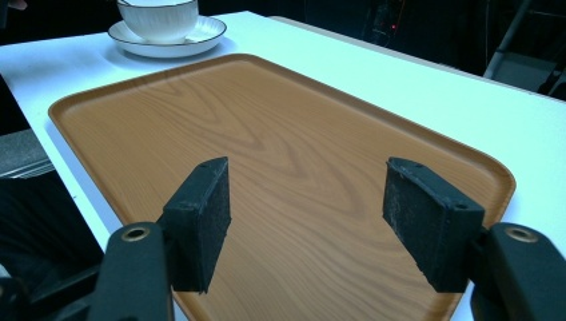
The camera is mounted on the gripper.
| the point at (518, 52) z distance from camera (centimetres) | 137 |
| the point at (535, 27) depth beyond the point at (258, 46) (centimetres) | 80 |
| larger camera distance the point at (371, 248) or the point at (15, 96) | point at (15, 96) |
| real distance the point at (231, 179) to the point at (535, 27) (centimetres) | 170 |
